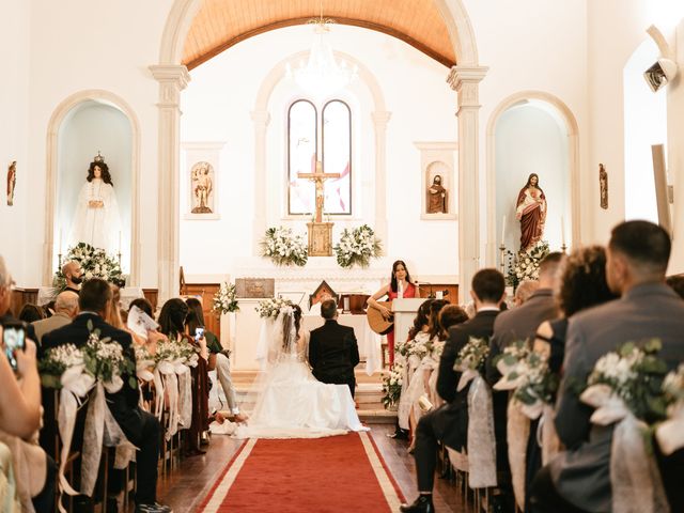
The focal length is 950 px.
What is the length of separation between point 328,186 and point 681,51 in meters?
10.1

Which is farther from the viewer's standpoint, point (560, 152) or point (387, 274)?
point (387, 274)

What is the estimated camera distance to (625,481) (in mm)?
2699

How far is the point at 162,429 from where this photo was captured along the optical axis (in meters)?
6.70

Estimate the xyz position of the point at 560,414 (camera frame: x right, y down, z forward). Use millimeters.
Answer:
(674, 486, 2916)

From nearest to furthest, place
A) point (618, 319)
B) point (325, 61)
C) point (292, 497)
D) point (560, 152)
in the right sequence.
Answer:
point (618, 319)
point (292, 497)
point (560, 152)
point (325, 61)

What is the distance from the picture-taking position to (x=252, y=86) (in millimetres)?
17812

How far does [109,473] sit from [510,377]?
291 centimetres

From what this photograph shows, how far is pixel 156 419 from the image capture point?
16.7 ft

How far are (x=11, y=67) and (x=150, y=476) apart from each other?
7331mm

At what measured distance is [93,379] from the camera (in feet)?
14.5

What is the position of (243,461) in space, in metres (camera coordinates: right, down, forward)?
(-0.78, 1.62, 7.50)

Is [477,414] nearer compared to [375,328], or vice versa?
[477,414]

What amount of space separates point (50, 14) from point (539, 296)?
9025 millimetres

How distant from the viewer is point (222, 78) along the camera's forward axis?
1778 centimetres

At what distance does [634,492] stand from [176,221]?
9.21 m

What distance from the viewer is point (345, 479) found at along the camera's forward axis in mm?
6570

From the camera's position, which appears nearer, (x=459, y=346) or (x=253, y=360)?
(x=459, y=346)

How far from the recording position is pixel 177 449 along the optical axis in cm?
769

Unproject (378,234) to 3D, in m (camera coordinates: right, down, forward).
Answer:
(0.68, -0.41, 17.50)

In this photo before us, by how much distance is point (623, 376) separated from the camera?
266cm

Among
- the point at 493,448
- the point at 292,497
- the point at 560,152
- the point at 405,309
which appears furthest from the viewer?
the point at 560,152

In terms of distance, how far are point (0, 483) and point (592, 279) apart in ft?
6.81
